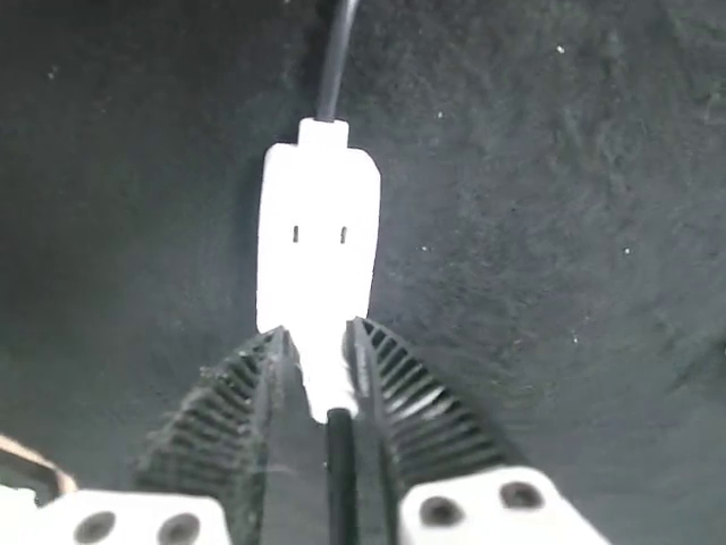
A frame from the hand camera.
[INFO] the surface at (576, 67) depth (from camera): 12 centimeters.
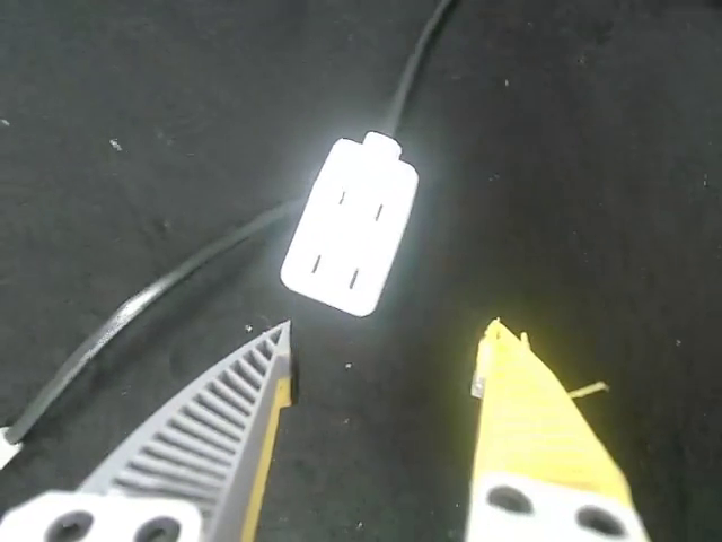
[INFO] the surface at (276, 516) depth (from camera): 17 centimeters.
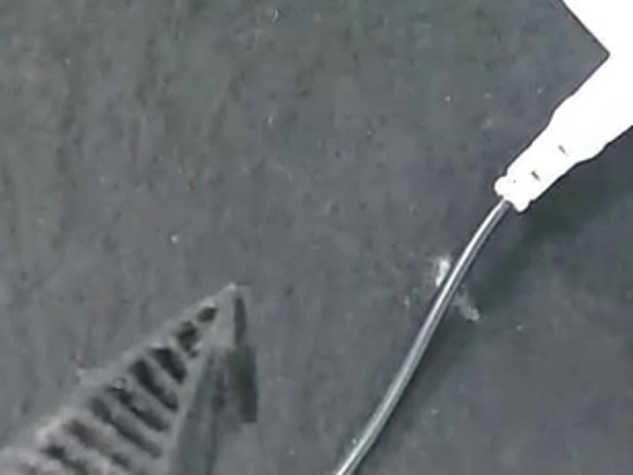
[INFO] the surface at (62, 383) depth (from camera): 20 centimeters.
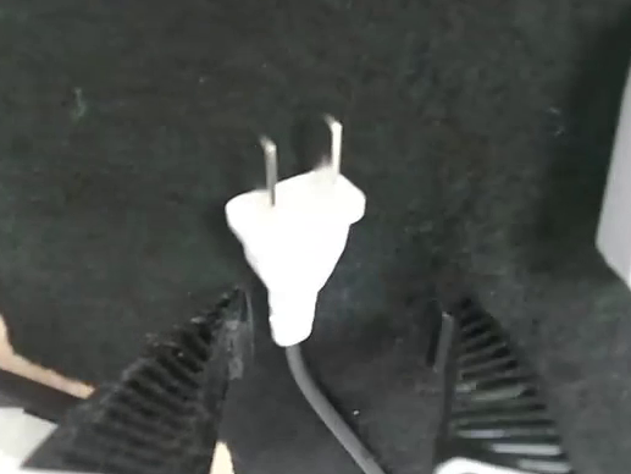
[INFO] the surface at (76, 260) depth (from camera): 12 centimeters.
